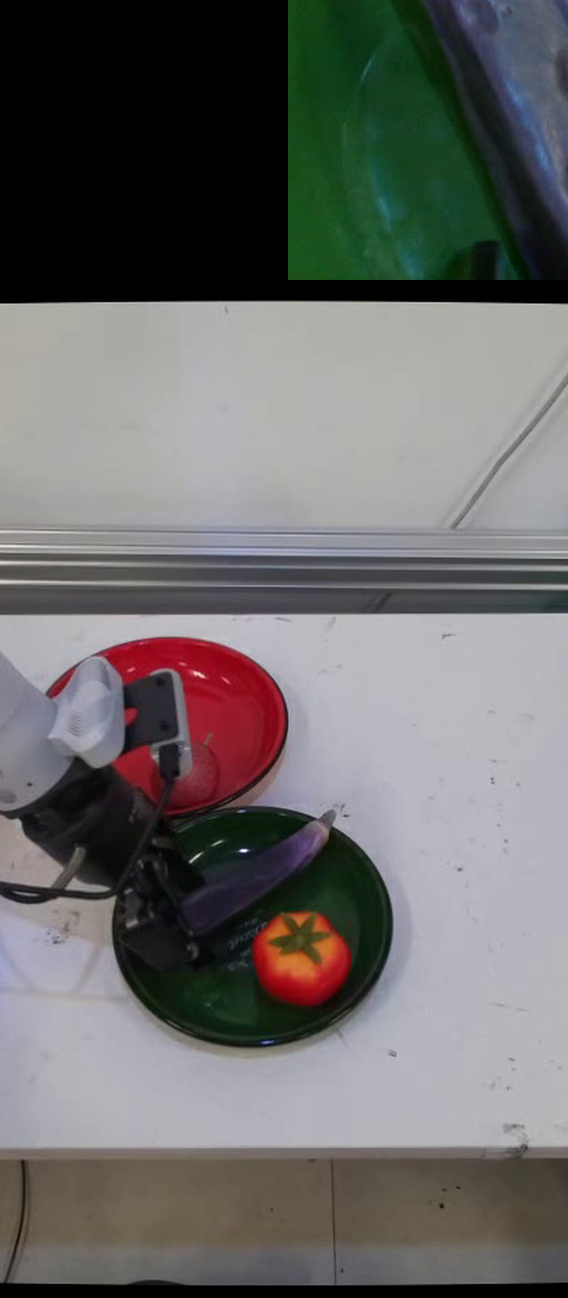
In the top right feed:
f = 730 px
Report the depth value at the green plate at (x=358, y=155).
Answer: 0.213 m.
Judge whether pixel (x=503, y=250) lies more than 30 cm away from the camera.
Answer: No.
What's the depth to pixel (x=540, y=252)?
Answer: 0.192 m.
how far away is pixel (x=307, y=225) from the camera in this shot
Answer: 0.195 m.
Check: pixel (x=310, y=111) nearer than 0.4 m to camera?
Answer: Yes.
